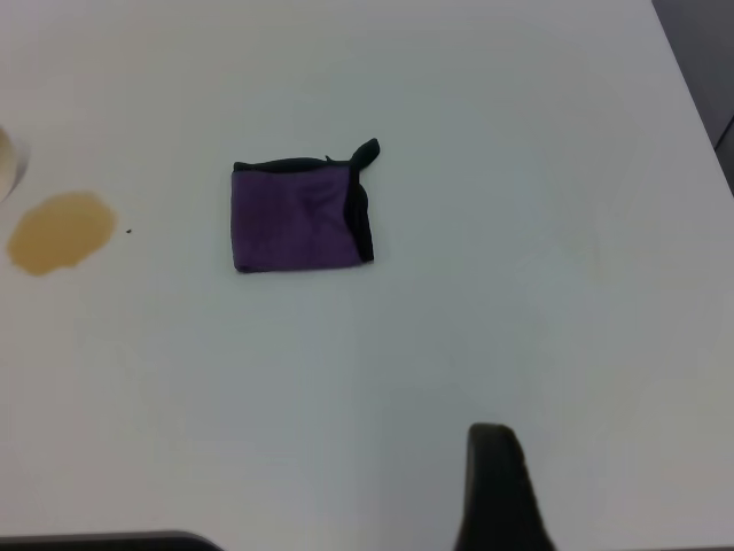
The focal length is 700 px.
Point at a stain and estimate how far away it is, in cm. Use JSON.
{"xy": [60, 233], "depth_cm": 58.2}
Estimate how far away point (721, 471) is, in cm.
46.3
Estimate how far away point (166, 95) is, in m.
0.67
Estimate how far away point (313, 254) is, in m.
0.56
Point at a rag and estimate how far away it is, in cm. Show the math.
Location: (302, 216)
Opposite edges: (230, 212), (367, 203)
Apparent span = √((367 − 230)² + (212 − 203)²) = 137 px
Actual span ≈ 11.4 cm
Distance = focal length × actual span / apparent span = 700 × 11.4 / 137 = 58.2 cm
